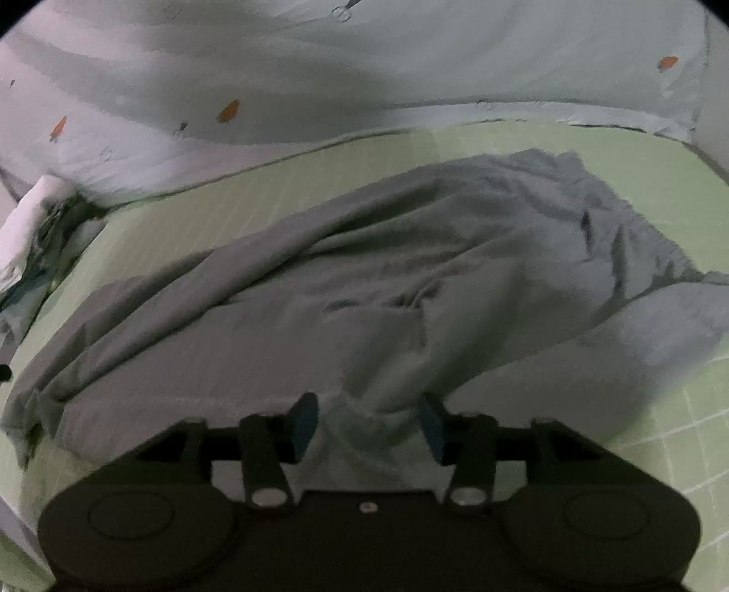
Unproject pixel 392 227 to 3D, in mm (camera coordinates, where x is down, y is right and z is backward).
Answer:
(-81, 17, -308)

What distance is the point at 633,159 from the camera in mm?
367

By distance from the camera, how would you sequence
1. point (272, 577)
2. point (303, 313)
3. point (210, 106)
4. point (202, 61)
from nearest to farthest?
point (272, 577)
point (303, 313)
point (202, 61)
point (210, 106)

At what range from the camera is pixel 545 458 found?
6.6 centimetres

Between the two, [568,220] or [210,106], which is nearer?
[568,220]

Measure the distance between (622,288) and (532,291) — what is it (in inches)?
3.44

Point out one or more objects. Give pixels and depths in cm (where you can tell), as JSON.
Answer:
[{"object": "grey garment", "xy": [364, 283], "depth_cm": 28.9}, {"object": "green gridded mat", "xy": [660, 432]}]

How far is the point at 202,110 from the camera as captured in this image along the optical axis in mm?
471

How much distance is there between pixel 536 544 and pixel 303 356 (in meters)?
0.228

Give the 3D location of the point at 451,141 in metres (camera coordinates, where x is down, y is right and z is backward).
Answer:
(-0.257, 0.114, -0.449)

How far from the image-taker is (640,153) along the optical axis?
376 millimetres

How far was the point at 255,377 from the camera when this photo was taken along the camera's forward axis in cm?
25.2

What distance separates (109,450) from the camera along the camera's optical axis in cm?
22.4

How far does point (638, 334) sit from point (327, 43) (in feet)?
1.735

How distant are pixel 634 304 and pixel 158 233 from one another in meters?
0.627

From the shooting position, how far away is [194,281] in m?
0.327

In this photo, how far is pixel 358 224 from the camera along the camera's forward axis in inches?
12.90
